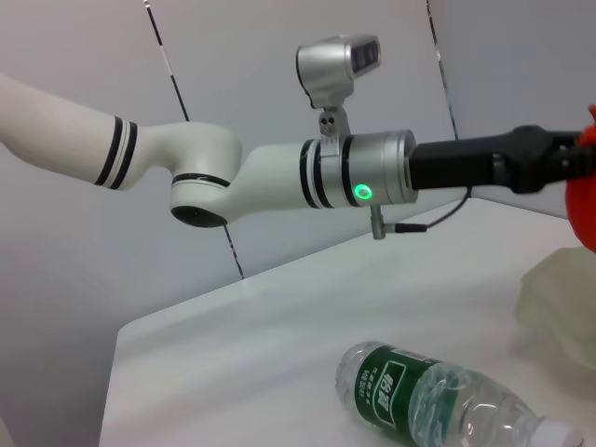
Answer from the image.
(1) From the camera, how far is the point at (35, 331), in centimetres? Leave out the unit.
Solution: 79.4
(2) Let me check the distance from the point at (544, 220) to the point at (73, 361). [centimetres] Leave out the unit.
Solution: 68.0
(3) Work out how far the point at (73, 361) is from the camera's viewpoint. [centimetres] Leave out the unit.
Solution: 81.8
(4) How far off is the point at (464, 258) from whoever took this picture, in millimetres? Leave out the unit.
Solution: 693
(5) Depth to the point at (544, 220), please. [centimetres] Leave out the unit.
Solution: 74.0
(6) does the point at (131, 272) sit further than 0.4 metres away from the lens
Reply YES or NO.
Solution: YES.
